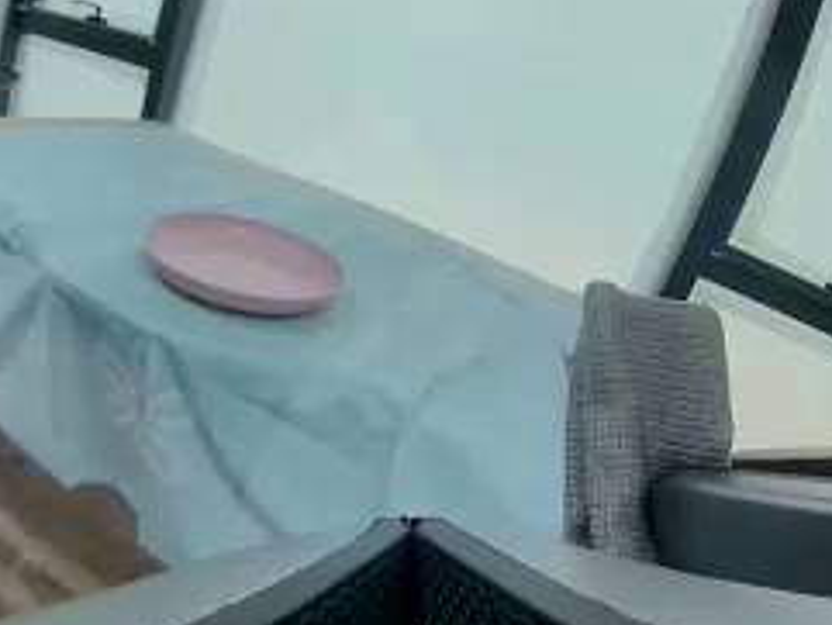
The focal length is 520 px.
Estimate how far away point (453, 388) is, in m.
0.53
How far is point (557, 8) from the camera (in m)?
1.27
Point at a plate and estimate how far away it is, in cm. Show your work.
Location: (243, 267)
Edges: (147, 242), (338, 290)
Size in pixels = √((338 - 147)² + (290 - 242)²) = 197 px
Physical size ≈ 24.0 cm
Depth = focal length · physical size / size in pixels = 520 · 24.0 / 197 = 63.4 cm
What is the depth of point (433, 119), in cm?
143.1
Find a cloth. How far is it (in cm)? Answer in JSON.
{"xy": [650, 412], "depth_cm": 13.4}
